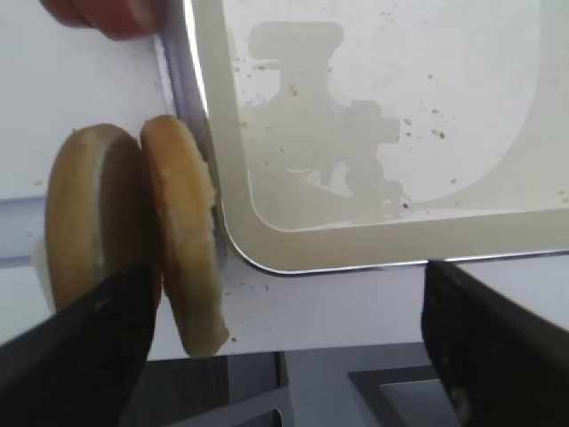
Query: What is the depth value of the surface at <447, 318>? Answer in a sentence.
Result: I'd estimate 10.4 cm.
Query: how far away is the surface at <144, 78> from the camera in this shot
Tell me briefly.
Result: Maybe 19.2 cm.
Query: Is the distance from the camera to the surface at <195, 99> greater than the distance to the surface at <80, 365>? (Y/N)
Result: Y.
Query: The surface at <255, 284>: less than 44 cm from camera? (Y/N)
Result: Y.
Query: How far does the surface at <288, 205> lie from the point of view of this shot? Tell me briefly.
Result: Roughly 20.7 cm.
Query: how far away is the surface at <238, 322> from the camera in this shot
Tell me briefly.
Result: Roughly 23.2 cm.
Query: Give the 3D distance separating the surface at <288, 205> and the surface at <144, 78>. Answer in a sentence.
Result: They're about 8.6 cm apart.
